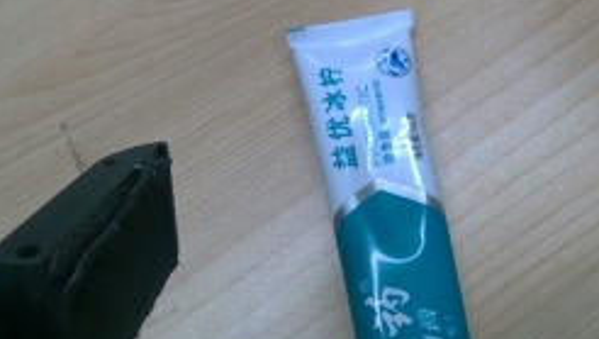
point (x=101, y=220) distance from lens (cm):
7.5
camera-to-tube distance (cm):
16.1
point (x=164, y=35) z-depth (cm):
21.5
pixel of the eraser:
Not in frame
